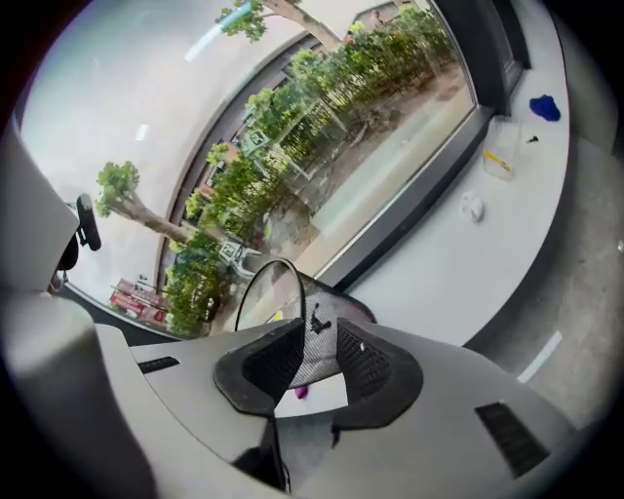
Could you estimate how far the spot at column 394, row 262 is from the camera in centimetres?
~35.5 cm
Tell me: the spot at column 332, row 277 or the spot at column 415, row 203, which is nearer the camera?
the spot at column 415, row 203
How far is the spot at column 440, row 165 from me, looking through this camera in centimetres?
~28.0 cm
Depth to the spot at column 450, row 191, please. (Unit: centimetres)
~28.8 cm
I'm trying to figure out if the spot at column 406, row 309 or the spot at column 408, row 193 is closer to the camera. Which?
the spot at column 406, row 309
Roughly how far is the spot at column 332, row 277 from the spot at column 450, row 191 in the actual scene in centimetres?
~40.1 cm
